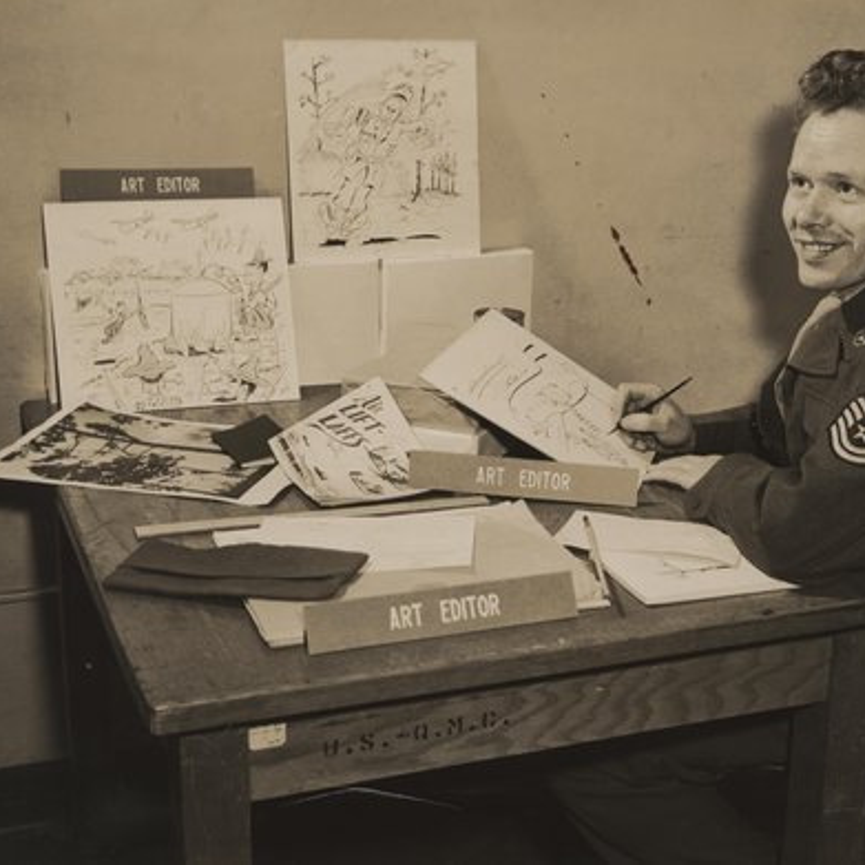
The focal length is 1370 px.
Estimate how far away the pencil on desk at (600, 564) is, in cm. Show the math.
Edge pixels: (584, 515), (619, 612)
Real span ~ 11.7 cm
Apparent span = sqrt((619 - 584)**2 + (612 - 515)**2) = 103 px
Distance from the camera = focal length * real span / apparent span = 1370 * 11.7 / 103 = 155.6 cm
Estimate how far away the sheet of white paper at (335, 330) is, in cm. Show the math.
Edge pixels: (333, 262), (333, 384)
Real span ~ 20.4 cm
Apparent span = 384 - 262 = 122 px
Distance from the camera = focal length * real span / apparent span = 1370 * 20.4 / 122 = 229.1 cm
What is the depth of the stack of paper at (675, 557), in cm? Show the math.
Edge pixels: (555, 535), (796, 587)
Real span ~ 28.9 cm
Apparent span = sqrt((796 - 555)**2 + (587 - 535)**2) = 247 px
Distance from the camera = focal length * real span / apparent span = 1370 * 28.9 / 247 = 160.3 cm
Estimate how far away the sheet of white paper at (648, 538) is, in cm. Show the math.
Edge pixels: (556, 534), (740, 553)
Real span ~ 22.8 cm
Apparent span = sqrt((740 - 556)**2 + (553 - 534)**2) = 185 px
Distance from the camera = focal length * real span / apparent span = 1370 * 22.8 / 185 = 168.8 cm
